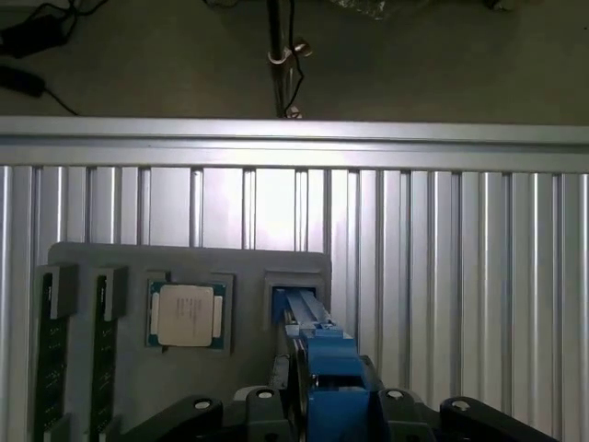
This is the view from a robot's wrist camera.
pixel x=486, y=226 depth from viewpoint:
27.9 cm.
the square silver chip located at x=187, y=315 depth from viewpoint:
25.0 cm.
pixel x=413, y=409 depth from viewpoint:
8.9 cm.
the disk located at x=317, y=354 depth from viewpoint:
11.0 cm.
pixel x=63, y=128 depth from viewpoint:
26.8 cm.
